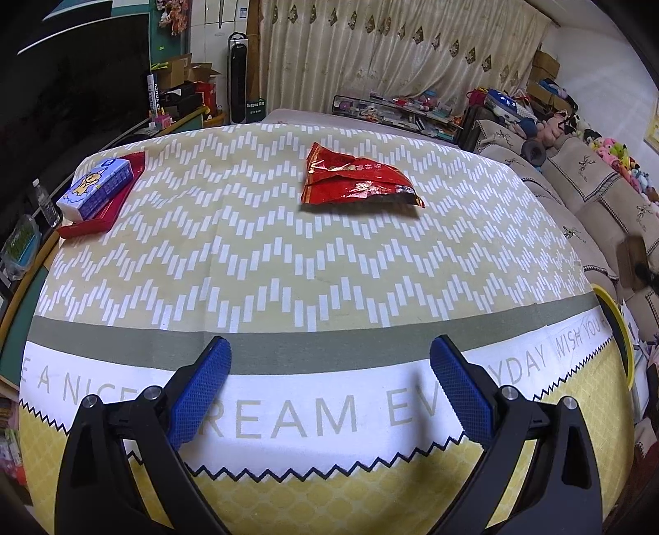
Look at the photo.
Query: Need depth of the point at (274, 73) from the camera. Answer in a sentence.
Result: The estimated depth of the point at (274, 73) from the camera is 1955 millimeters.
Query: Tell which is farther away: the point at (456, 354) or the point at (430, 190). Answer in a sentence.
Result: From the camera's viewpoint, the farther of the point at (456, 354) and the point at (430, 190) is the point at (430, 190).
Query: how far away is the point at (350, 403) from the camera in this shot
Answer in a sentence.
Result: The range from the camera to the point at (350, 403) is 108 millimeters.
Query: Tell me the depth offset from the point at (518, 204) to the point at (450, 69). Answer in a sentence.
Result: Relative to the point at (518, 204), the point at (450, 69) is further back by 1486 millimeters.
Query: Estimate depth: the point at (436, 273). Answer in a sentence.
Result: In this image, the depth of the point at (436, 273) is roughly 167 millimeters.
